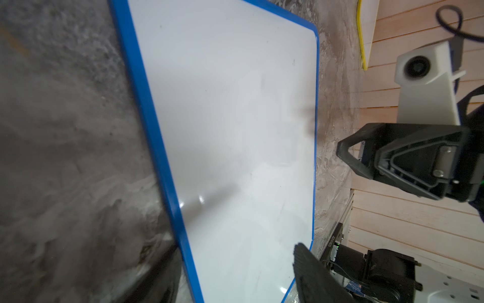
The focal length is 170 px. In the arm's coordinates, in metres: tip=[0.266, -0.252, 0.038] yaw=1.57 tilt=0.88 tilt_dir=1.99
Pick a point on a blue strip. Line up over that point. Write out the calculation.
Blue strip: pixel (125, 36)
Spot straight below the gripper: (208, 232)
Offset right in the picture ≈ -0.040 m
Offset up in the picture ≈ 0.098 m
Picture right, in the arm's axes = (cos(yaw), sin(yaw)) = (cos(1.57), sin(1.57)) = (0.001, 1.000)
Picture up, in the arm's axes = (-sin(yaw), cos(yaw)) = (-1.000, 0.001)
Move = offset right × picture right + offset up × picture up = -0.040 × (0.001, 1.000) + 0.098 × (-1.000, 0.001) = (-0.098, -0.040) m
Goal = tip + move = (0.266, -0.252) + (-0.098, -0.040) = (0.168, -0.292) m
Length of the move = √((-0.098)² + (-0.040)²) = 0.106 m
Lined up before the move (within 0.02 m)? 0.106 ≥ 0.02, so no
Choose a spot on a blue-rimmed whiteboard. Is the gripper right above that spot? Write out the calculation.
Blue-rimmed whiteboard: pixel (222, 59)
Spot straight below the gripper: (208, 232)
Offset right in the picture ≈ 0.011 m
Offset up in the picture ≈ 0.102 m
Picture right, in the arm's axes = (cos(yaw), sin(yaw)) = (cos(1.57), sin(1.57)) = (0.001, 1.000)
Picture up, in the arm's axes = (-sin(yaw), cos(yaw)) = (-1.000, 0.001)
Move = offset right × picture right + offset up × picture up = 0.011 × (0.001, 1.000) + 0.102 × (-1.000, 0.001) = (-0.102, 0.011) m
Goal = tip + move = (0.266, -0.252) + (-0.102, 0.011) = (0.164, -0.241) m
Length of the move = √((-0.102)² + 0.011²) = 0.103 m
Lined up (within 0.02 m)? 0.103 ≥ 0.02, so no
